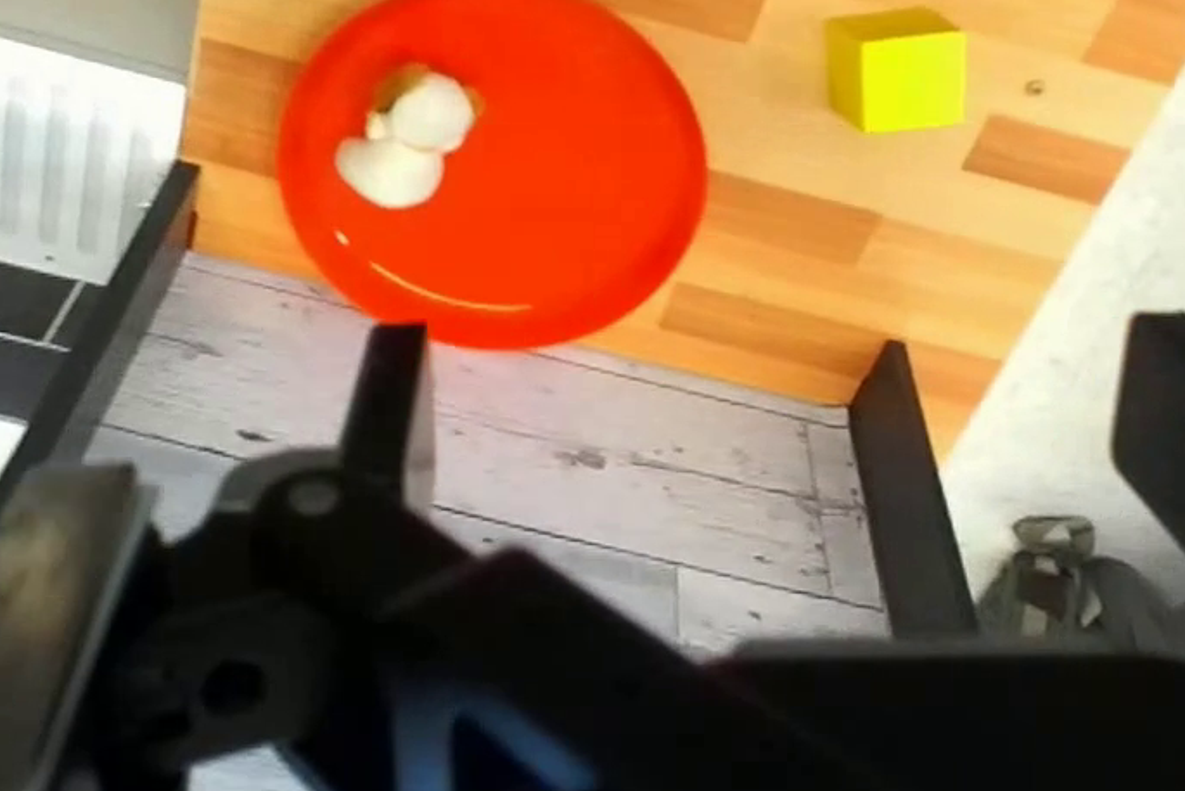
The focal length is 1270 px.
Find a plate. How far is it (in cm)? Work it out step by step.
Location: (566, 170)
Endpoints: (285, 215), (697, 112)
Apparent span = √((697 − 285)² + (215 − 112)²) = 425 px
Actual span ≈ 18.6 cm
Distance from the camera = focal length × actual span ÷ apparent span = 1270 × 18.6 ÷ 425 = 55.6 cm
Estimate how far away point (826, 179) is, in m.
0.563
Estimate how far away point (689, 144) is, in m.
0.545
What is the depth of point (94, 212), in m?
0.587
